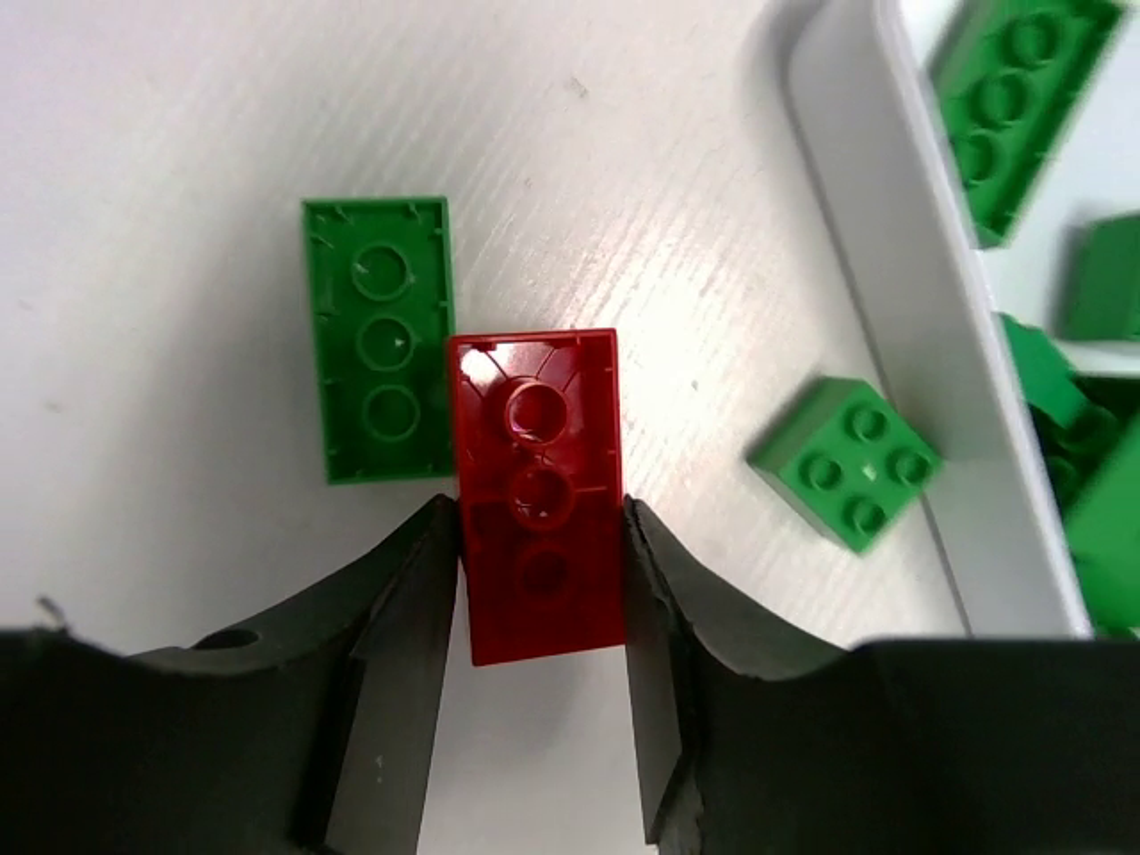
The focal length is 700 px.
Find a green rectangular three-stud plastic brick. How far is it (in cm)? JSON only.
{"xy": [378, 250], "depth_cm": 15.8}
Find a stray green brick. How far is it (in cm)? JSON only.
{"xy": [1101, 312], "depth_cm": 17.3}
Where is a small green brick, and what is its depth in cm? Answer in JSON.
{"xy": [848, 464], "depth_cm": 16.9}
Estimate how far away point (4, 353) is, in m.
0.16
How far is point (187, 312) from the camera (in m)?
0.16
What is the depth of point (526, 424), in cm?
13.5
